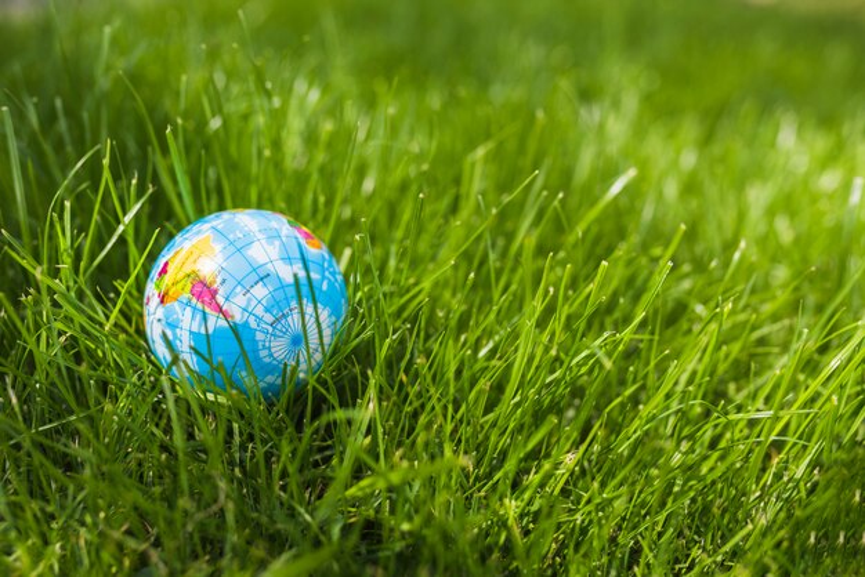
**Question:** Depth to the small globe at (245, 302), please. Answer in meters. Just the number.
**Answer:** 0.433

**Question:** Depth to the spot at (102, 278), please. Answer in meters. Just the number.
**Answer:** 0.508

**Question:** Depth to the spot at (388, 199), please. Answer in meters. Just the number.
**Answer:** 0.569

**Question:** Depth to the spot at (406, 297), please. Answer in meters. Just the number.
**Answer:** 0.472

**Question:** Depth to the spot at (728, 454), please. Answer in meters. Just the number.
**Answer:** 0.448

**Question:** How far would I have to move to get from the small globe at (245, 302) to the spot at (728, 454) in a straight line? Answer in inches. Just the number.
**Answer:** 7.0

